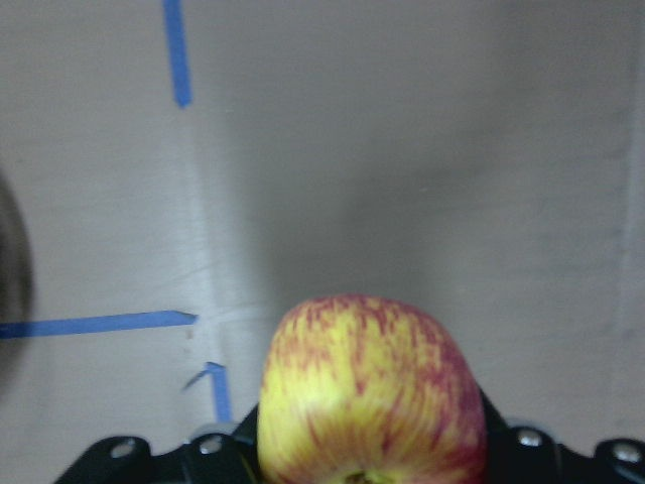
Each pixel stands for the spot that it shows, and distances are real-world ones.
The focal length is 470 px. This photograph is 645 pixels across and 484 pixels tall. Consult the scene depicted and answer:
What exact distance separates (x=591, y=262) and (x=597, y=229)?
1.8 centimetres

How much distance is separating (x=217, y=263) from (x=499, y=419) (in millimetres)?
179

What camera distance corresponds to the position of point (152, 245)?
0.258 m

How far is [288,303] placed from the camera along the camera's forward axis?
262mm

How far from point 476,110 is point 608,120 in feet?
0.217

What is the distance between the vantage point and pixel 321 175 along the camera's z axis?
0.246 m

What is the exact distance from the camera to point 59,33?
236 mm

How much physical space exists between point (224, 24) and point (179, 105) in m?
0.046

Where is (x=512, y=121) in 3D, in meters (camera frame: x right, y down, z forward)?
(0.094, -0.060, 0.235)

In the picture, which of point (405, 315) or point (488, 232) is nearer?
point (405, 315)

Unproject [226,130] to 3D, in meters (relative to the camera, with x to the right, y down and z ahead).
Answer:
(-0.053, -0.057, 0.243)

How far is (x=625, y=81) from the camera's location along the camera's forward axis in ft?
0.751

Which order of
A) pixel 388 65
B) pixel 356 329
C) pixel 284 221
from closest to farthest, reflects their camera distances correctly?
pixel 356 329 → pixel 388 65 → pixel 284 221

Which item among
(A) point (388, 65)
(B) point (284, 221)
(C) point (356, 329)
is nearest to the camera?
(C) point (356, 329)

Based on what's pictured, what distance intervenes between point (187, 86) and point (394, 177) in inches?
4.58

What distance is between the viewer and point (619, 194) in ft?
0.790

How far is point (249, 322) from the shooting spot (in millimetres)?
266

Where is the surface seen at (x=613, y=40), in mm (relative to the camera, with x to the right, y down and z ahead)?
(139, -97, 225)

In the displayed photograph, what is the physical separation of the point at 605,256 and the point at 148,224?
0.247 m

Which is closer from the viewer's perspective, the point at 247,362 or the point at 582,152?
the point at 582,152

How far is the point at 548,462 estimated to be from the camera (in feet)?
0.326

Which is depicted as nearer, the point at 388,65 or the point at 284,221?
the point at 388,65

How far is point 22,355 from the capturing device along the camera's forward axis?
27.7cm
